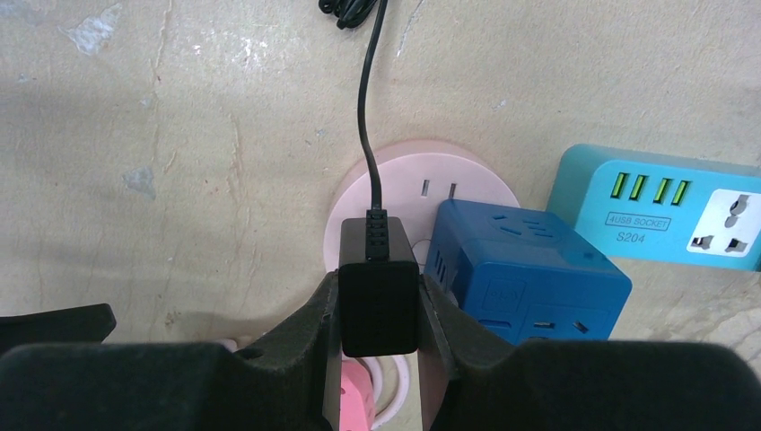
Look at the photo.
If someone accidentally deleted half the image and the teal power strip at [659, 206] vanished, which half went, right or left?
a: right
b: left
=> a
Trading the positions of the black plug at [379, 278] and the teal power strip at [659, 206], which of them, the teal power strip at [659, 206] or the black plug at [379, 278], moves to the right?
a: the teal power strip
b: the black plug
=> b
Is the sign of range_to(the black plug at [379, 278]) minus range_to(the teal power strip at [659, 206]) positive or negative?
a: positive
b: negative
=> b
